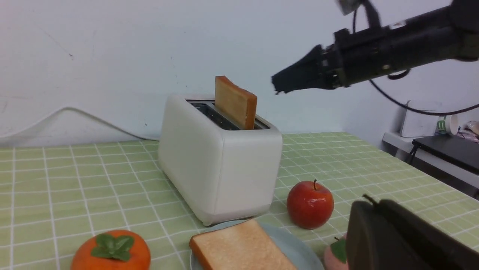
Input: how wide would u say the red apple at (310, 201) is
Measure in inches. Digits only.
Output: 3.1
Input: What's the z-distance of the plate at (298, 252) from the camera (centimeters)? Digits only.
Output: 51.0
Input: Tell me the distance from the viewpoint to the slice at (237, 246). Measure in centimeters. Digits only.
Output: 44.4
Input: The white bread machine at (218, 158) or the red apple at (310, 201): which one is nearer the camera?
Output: white bread machine
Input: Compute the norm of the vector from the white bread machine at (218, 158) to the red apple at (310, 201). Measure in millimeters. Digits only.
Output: 186
